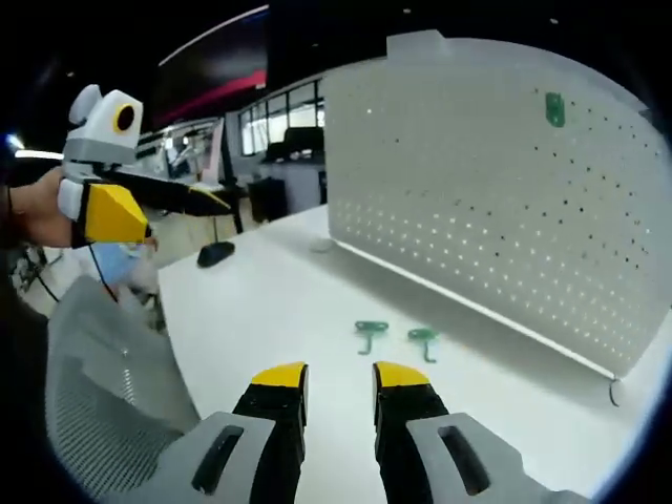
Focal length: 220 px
1. From the camera, how far is the upright pegboard at x=492, y=190 in inches?
Approximately 8.9 inches.
2. What distance separates the surface at x=359, y=77 from the camera in inches?
Approximately 11.1 inches.
3. The surface at x=445, y=201 from the upright pegboard at x=492, y=190, distance in inches?
Approximately 2.9 inches.
4. please estimate depth for the surface at x=445, y=201
Give it in inches.
Approximately 11.2 inches.
5. how much farther is the surface at x=301, y=349 compared to the surface at x=391, y=395
Give it in inches.
Approximately 7.3 inches.
